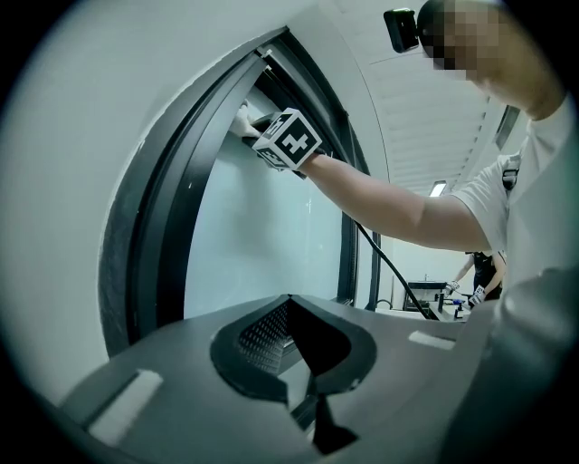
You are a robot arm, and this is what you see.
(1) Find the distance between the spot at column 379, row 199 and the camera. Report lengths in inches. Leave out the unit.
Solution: 8.4
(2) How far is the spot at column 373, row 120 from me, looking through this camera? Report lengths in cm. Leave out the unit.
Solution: 123.9
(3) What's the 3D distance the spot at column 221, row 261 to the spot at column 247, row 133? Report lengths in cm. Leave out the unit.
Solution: 28.2
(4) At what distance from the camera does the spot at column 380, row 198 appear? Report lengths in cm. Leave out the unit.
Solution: 21.2
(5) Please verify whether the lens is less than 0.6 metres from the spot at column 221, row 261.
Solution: yes
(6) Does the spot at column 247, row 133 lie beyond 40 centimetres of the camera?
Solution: no
